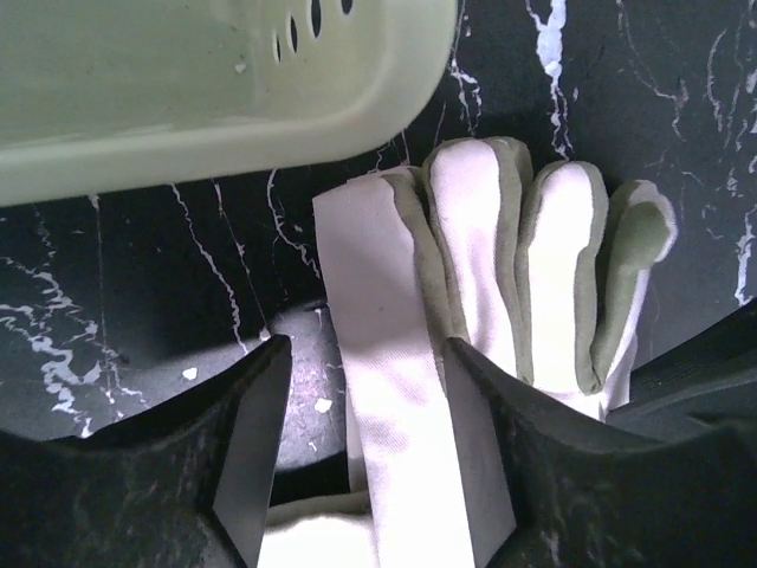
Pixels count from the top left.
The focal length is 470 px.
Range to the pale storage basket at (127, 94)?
Roughly 12.0 centimetres

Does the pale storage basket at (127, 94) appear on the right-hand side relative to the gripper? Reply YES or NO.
NO

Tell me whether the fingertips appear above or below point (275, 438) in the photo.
Above

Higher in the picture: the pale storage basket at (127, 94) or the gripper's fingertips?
The pale storage basket at (127, 94)

